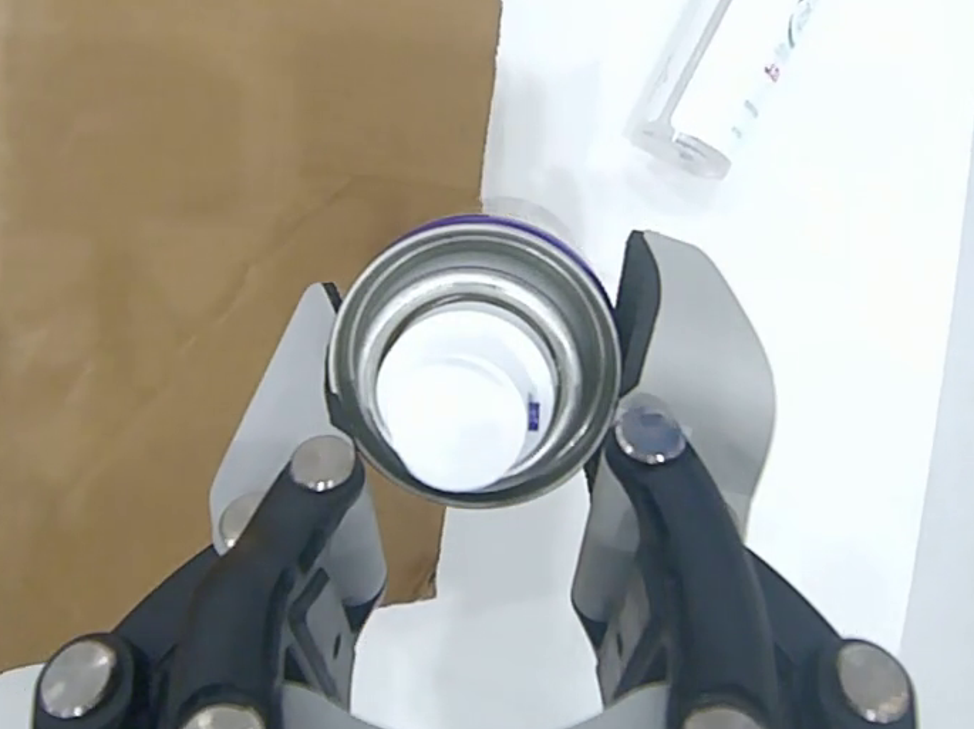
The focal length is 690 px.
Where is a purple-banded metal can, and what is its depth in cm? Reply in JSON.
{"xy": [414, 309], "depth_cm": 9.8}
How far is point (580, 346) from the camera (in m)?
0.09
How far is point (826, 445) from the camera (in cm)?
28.7
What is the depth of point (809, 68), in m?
0.27
